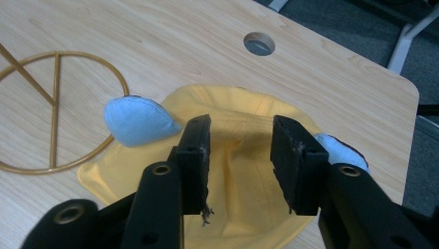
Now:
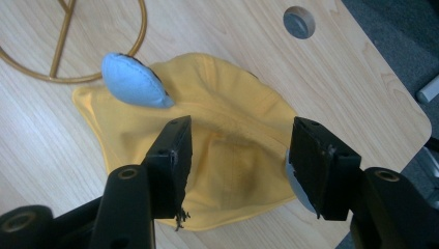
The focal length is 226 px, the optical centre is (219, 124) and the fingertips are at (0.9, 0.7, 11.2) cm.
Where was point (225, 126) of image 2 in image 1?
[238, 128]
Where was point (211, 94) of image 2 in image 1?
[213, 108]
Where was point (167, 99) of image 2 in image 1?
[175, 122]
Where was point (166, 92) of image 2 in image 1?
[172, 118]
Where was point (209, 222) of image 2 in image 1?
out of view
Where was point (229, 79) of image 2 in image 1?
[222, 96]
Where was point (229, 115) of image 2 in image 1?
[237, 118]
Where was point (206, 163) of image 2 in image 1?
[232, 182]
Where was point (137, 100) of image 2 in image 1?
[147, 132]
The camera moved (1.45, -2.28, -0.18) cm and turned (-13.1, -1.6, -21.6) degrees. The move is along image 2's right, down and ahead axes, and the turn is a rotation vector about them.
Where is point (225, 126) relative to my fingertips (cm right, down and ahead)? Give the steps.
In image 1: (238, 128)
Lens distortion: small
Without the rotation = (238, 128) rotated by (13.1, 1.6, 21.6) degrees = (252, 85)
Shift in y = 85 - 126 = -41 px
Pixels from centre = 85 - 124 = -39 px
Depth = (focal length · move down - pixels from centre · move ahead) / shift = (226 · (-2.28) - (-39) · (-0.18)) / (-41) = (-515.28 - 7.02) / (-41) = -522.3 / (-41) = 12.7 cm
Right of the camera = (x - centre x) · depth / focal length = (225 - 219) · 12.7 / 226 = 0.3 cm
Down from the camera = (y - centre y) · depth / focal length = (126 - 124) · 12.7 / 226 = 0.1 cm
Offset = (right, down, depth) - fingertips = (0.3, 0.1, 12.7) - (0.9, 0.7, 11.2) = (-0.6, -0.6, 1.5) cm
Is that point where the fingertips would close? no
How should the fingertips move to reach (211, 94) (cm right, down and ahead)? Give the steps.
In image 1: (213, 108)
Lens distortion: small
Without the rotation = (213, 108) rotated by (13.1, 1.6, 21.6) degrees = (236, 56)
Shift in y = 56 - 94 = -38 px
Pixels from centre = 56 - 124 = -68 px
Depth = (focal length · move down - pixels from centre · move ahead) / shift = (226 · (-2.28) - (-68) · (-0.18)) / (-38) = (-515.28 - 12.24) / (-38) = -527.52 / (-38) = 13.9 cm
Right of the camera = (x - centre x) · depth / focal length = (211 - 219) · 13.9 / 226 = -0.5 cm
Down from the camera = (y - centre y) · depth / focal length = (94 - 124) · 13.9 / 226 = -1.8 cm
Offset = (right, down, depth) - fingertips = (-0.5, -1.8, 13.9) - (0.9, 0.7, 11.2) = (-1.4, -2.5, 2.7) cm
Is that point where the fingertips would close? no
